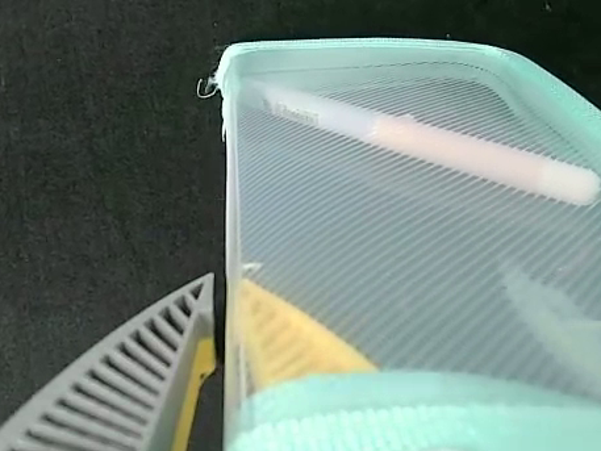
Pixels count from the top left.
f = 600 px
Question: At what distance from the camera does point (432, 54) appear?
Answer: 21 centimetres.

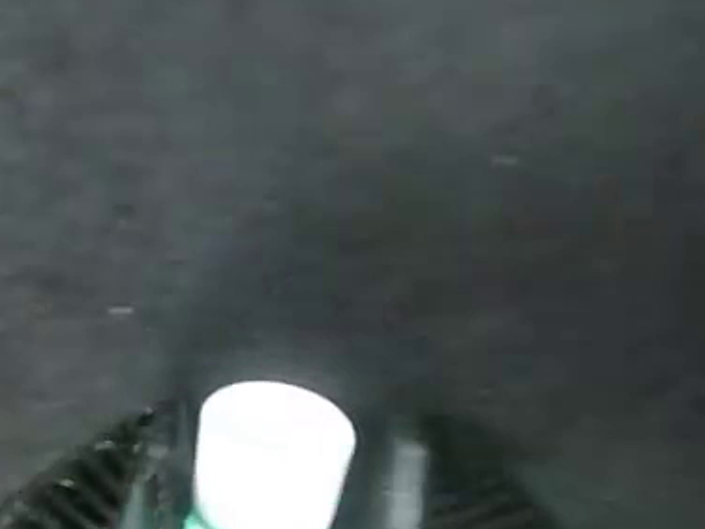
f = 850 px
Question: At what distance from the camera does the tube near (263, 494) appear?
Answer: 12 centimetres.

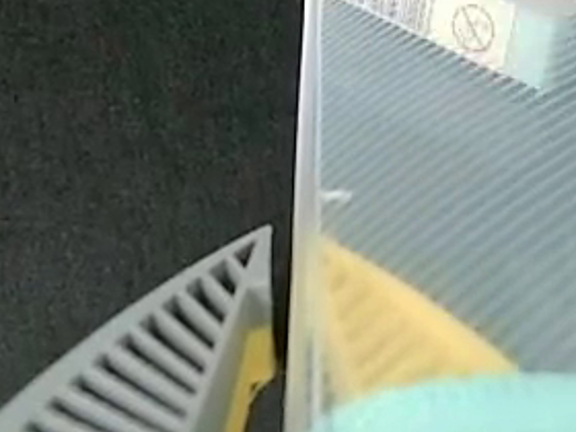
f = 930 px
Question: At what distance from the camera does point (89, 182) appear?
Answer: 26 centimetres.

